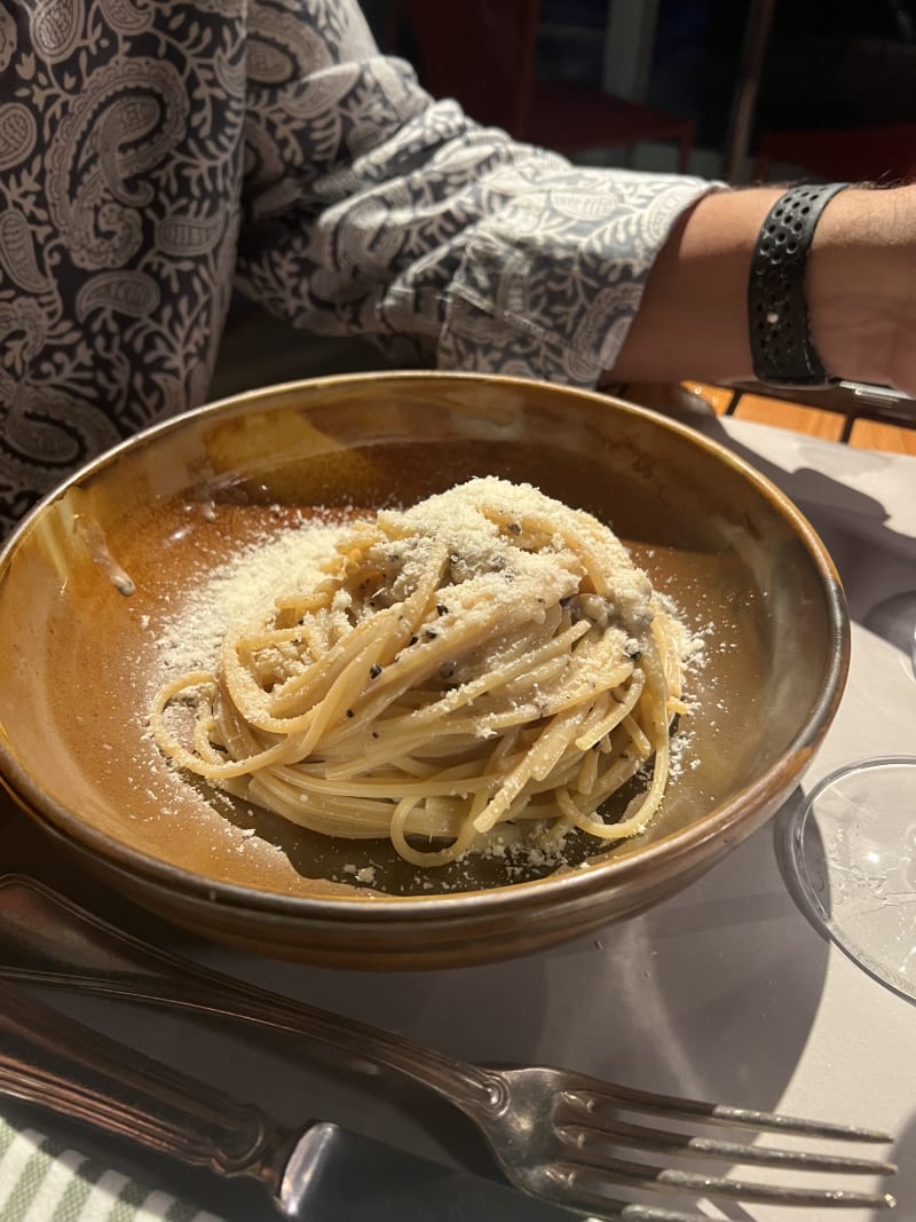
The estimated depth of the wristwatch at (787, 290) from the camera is 0.44 m.
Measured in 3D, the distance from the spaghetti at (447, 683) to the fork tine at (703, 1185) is 0.12 m.
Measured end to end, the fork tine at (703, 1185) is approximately 0.06 m.
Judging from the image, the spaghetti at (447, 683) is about 0.12 m long.
